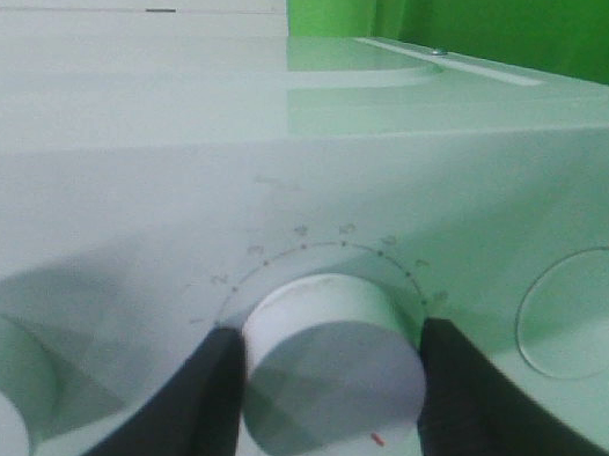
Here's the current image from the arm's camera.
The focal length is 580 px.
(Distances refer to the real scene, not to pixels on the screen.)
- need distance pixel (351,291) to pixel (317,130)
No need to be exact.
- 0.03 m
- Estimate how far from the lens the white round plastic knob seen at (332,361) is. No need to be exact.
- 0.11 m
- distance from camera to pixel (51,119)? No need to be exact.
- 0.12 m
